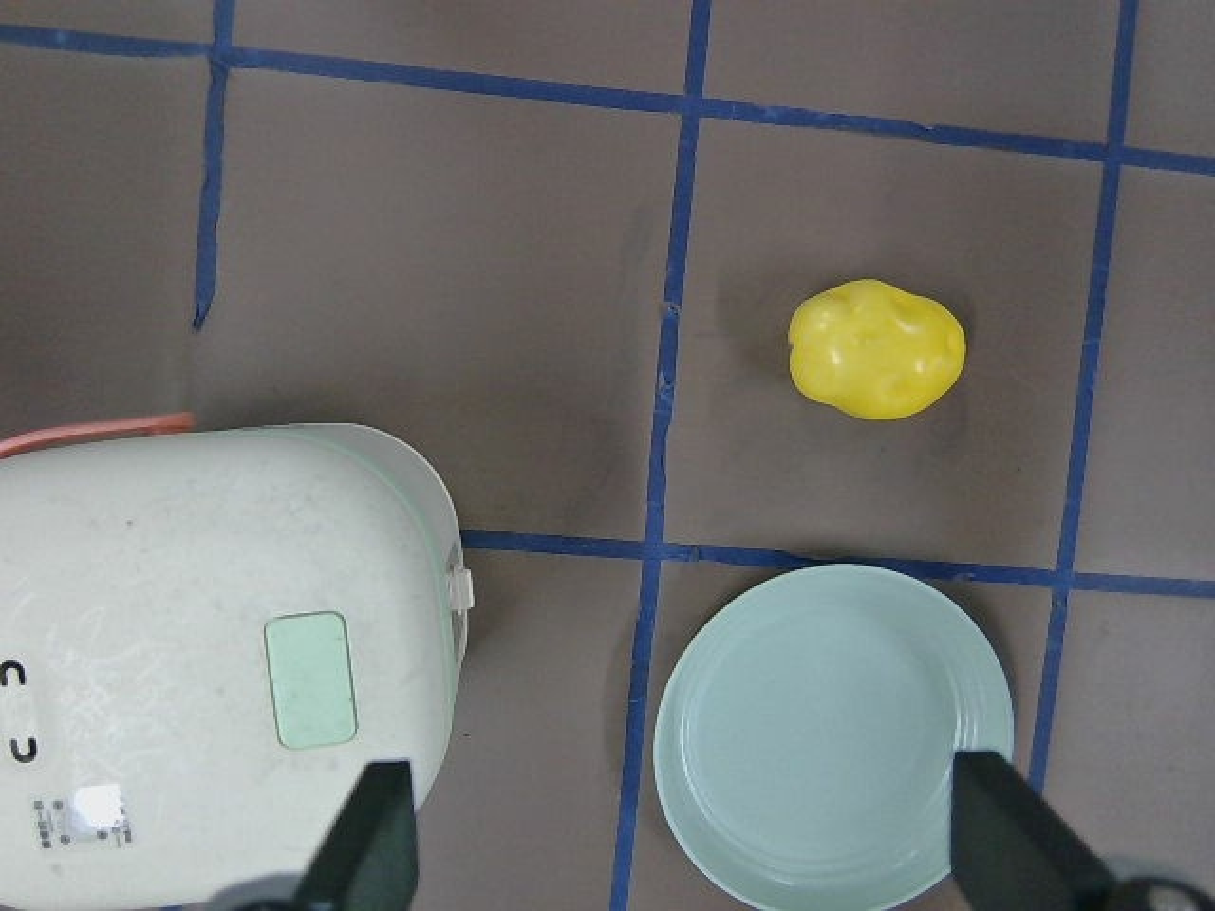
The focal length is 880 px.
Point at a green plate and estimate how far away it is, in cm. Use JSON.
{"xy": [834, 741], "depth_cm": 49.2}
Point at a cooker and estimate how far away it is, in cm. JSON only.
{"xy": [209, 646], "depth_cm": 28.9}
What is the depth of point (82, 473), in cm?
29.0
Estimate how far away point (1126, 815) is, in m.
0.516
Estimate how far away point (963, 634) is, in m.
0.481
